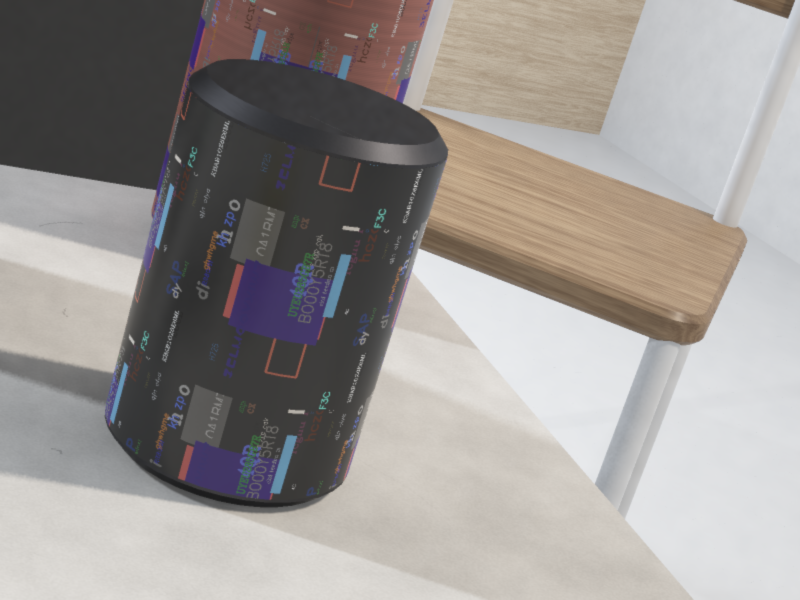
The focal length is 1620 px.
[request] Distance of pixel (316, 58) from the lens?
[A] 0.951 meters
[B] 1.553 meters
[C] 0.356 meters
[D] 0.582 meters
[reply] [D] 0.582 meters
[request] Quick one: pixel (126, 261) nearer the lens than the can seen at (271, 281)?
[A] Yes
[B] No
[reply] [B] No
[request] How far into the scene is pixel (225, 487), counting from the camera?
[A] 0.308 meters
[B] 0.213 meters
[C] 0.444 meters
[reply] [C] 0.444 meters
